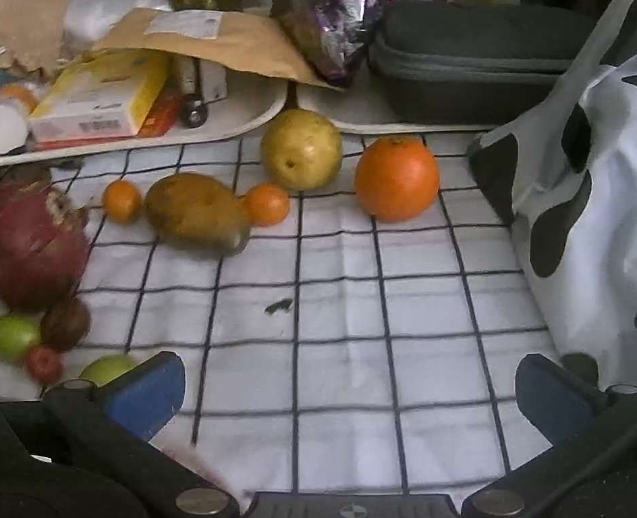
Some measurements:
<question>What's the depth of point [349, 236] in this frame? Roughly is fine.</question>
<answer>Point [349, 236] sits about 31 centimeters away.</answer>
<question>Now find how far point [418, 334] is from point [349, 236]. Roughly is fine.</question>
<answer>Roughly 8 centimeters.</answer>
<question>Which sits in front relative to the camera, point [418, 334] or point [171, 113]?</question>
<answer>Going with point [418, 334].</answer>
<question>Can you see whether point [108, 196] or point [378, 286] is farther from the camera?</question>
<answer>Point [108, 196], I'd say.</answer>
